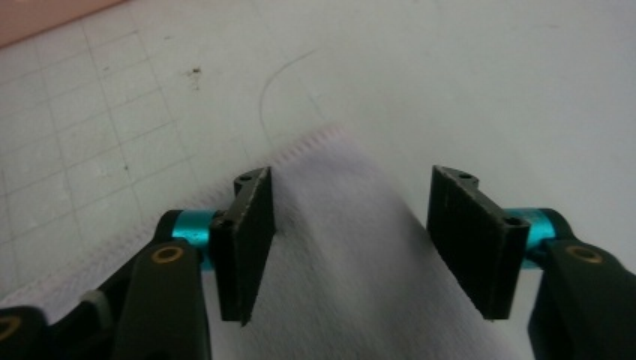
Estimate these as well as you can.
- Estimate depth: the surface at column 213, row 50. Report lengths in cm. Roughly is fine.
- about 15 centimeters
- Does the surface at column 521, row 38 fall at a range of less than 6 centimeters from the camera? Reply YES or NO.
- NO
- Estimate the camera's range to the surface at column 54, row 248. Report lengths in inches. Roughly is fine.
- about 5 inches
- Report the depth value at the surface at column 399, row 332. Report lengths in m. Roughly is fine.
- about 0.10 meters
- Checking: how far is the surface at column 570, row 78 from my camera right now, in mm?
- about 136 millimeters
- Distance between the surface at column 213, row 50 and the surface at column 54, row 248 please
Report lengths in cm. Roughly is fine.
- about 10 centimeters
